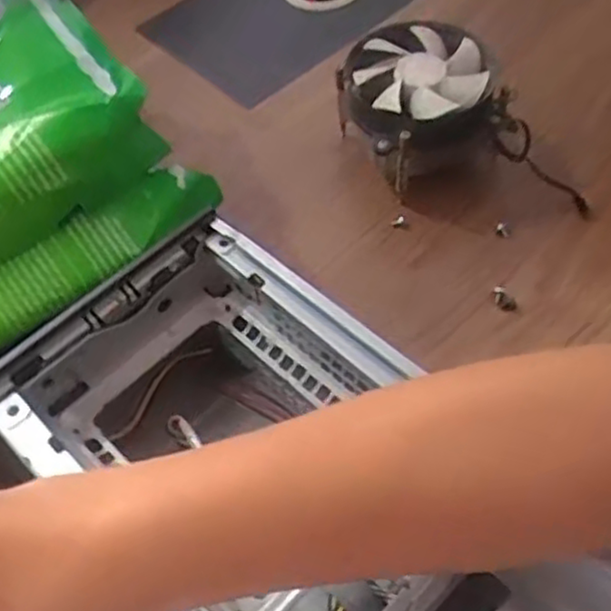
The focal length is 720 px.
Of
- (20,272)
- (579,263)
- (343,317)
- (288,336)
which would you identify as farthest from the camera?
(579,263)

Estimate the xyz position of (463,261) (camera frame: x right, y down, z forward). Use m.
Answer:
(0.100, -0.028, 0.456)

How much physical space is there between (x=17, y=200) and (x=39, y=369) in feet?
0.34

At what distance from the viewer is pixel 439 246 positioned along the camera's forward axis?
460 millimetres

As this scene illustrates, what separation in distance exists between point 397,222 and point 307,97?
0.13 meters

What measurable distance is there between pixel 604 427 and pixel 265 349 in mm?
177

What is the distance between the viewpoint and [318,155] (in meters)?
0.53

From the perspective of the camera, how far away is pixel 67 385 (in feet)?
1.10

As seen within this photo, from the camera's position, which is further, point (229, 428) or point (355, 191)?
point (355, 191)

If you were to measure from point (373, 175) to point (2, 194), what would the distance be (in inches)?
9.46

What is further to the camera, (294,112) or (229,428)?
(294,112)

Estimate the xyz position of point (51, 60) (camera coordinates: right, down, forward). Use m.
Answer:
(-0.136, -0.131, 0.393)

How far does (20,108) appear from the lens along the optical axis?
385 millimetres

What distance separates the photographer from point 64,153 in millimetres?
377

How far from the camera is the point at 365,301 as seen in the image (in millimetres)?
447

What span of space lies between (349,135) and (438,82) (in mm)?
82

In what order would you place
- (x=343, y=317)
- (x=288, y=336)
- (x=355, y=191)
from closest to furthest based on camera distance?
(x=343, y=317) < (x=288, y=336) < (x=355, y=191)

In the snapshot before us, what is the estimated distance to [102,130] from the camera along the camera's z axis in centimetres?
37.8

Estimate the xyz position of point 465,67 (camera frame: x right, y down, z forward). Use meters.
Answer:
(0.103, -0.153, 0.464)

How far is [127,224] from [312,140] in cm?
17.3

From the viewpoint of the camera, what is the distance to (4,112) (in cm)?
38.3

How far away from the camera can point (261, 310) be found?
0.35 m

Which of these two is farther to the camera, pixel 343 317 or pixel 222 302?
pixel 222 302
